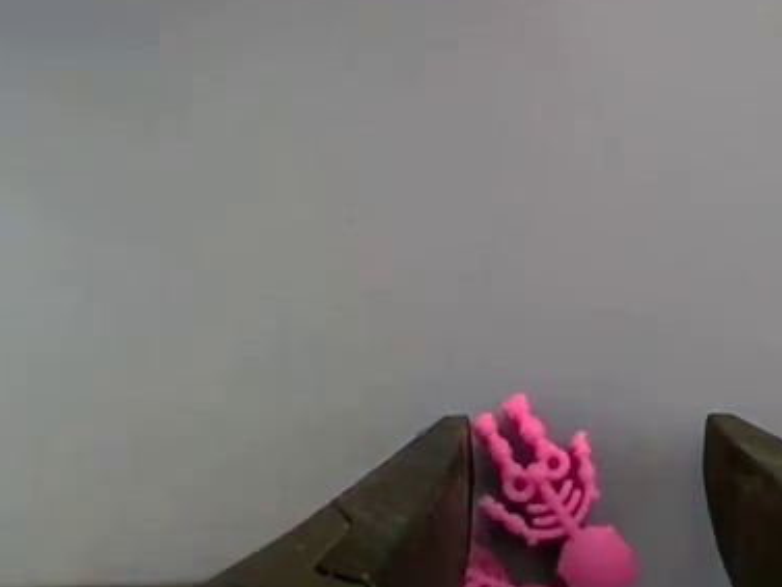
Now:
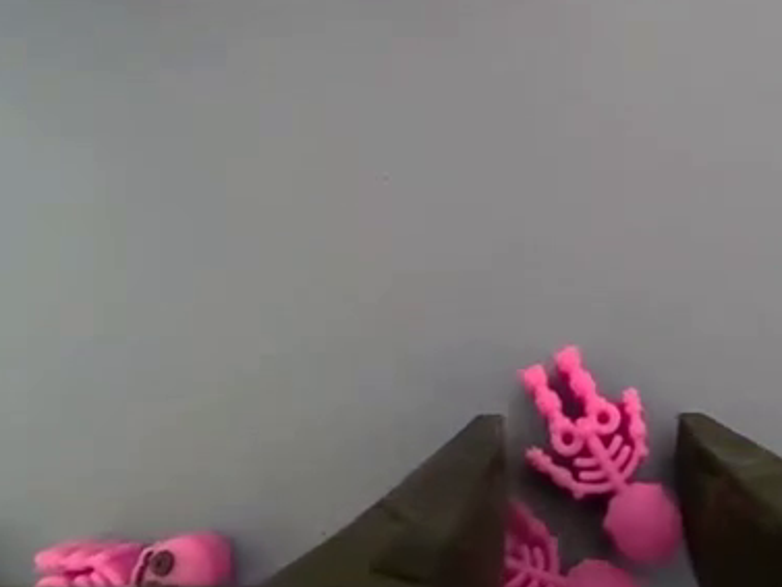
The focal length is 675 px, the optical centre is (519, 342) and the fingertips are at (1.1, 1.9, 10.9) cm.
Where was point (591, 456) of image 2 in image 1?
[543, 501]
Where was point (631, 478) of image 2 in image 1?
[583, 522]
